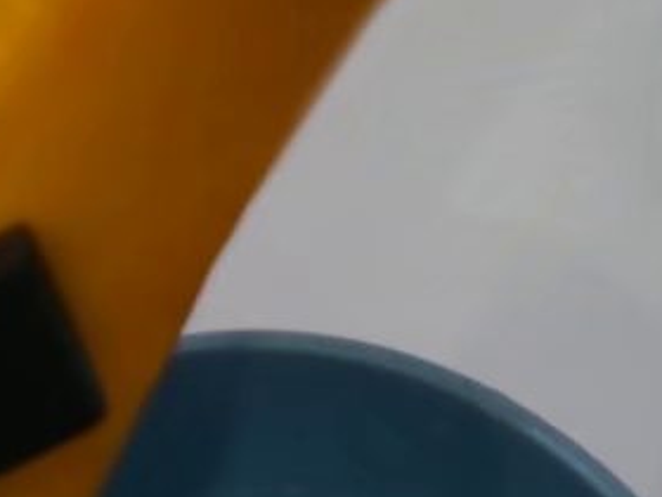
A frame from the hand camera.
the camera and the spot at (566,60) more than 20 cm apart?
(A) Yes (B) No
A
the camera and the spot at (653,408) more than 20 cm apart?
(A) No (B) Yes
B
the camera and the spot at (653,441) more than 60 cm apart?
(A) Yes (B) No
B
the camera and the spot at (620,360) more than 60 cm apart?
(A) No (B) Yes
A
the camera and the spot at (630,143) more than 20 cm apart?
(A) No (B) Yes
B
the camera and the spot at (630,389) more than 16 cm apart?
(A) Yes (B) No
A
